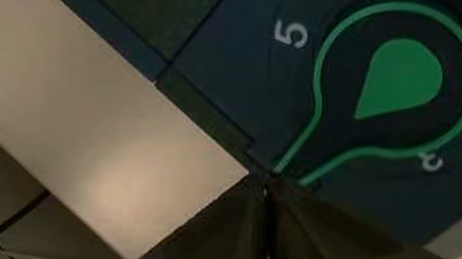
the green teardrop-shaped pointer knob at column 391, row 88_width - 1.9 centimeters
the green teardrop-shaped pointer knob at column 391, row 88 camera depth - 14.2 centimeters
